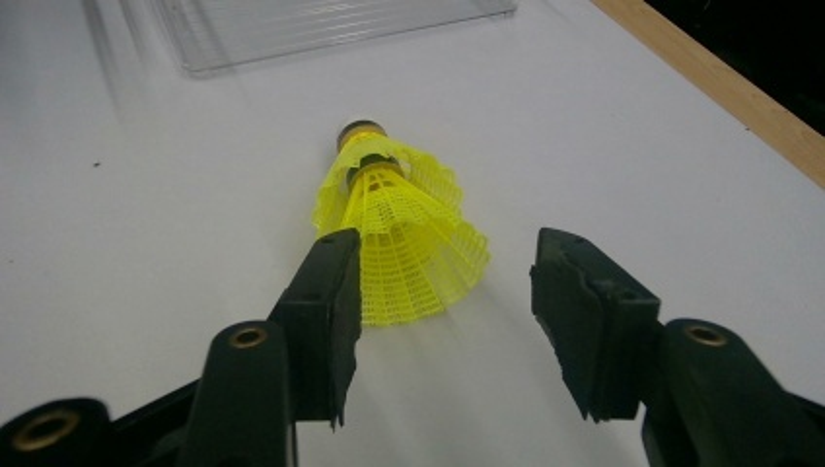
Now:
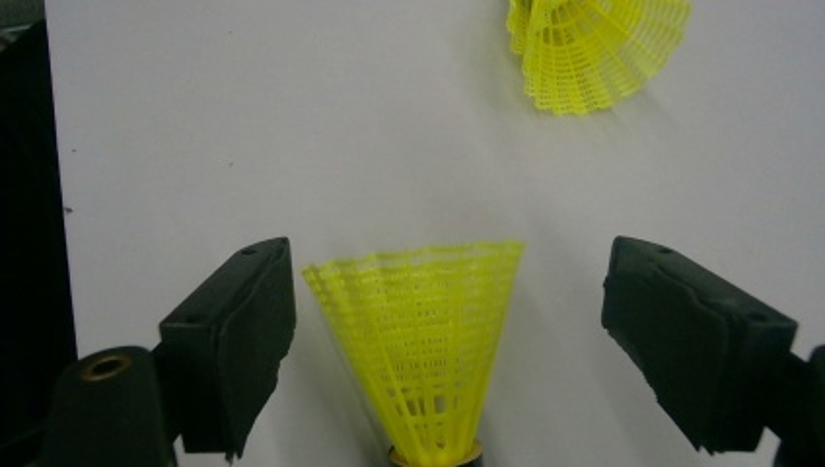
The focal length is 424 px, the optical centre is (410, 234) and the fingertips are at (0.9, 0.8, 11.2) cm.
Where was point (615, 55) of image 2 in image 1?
[442, 260]
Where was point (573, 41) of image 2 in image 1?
[399, 240]
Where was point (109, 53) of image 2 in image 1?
out of view
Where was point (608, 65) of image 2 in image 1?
[435, 268]
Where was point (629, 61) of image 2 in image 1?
[454, 268]
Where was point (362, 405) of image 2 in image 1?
out of view
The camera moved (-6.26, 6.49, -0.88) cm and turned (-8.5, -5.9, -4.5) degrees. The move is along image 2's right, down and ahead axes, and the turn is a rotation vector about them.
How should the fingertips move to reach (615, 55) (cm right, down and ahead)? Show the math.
Same point in image 1: (442, 260)
Lens distortion: small
With the camera's turn undone = (442, 260) rotated by (8.5, 5.9, 4.5) degrees = (487, 201)
Shift in y = 201 − 55 = 146 px
Pixels from centre = 201 − 234 = -33 px
Depth = (focal length × move down − pixels from centre × move ahead) / shift = (424 × 6.49 − (-33) × (-0.88)) / 146 = (2751.76 − 29.04) / 146 = 2722.72 / 146 = 18.6 cm
Right of the camera ≈ 9.1 cm
Down from the camera ≈ -8.0 cm
From the fingertips = (right, down, depth) − fingertips = (9.1, -8.0, 18.6) − (0.9, 0.8, 11.2) = (8.2, -8.8, 7.4) cm
Would the fingertips close on that exact spot? no
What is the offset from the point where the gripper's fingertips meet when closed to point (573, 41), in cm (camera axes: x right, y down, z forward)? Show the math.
Same point in image 1: (399, 240)
Lens distortion: small
With the camera's turn undone = (399, 240) rotated by (8.5, 5.9, 4.5) degrees = (445, 178)
Shift in y = 178 − 41 = 137 px
Pixels from centre = 178 − 234 = -56 px
Depth = (focal length × move down − pixels from centre × move ahead) / shift = (424 × 6.49 − (-56) × (-0.88)) / 137 = (2751.76 − 49.28) / 137 = 2702.48 / 137 = 19.7 cm
Right of the camera = (x − centre x) × depth / focal length = (573 − 410) × 19.7 / 424 = 7.6 cm
Down from the camera = (y − centre y) × depth / focal length = (41 − 234) × 19.7 / 424 = -9.0 cm
From the fingertips = (right, down, depth) − fingertips = (7.6, -9.0, 19.7) − (0.9, 0.8, 11.2) = (6.7, -9.8, 8.5) cm
Would the fingertips close on that exact spot? no
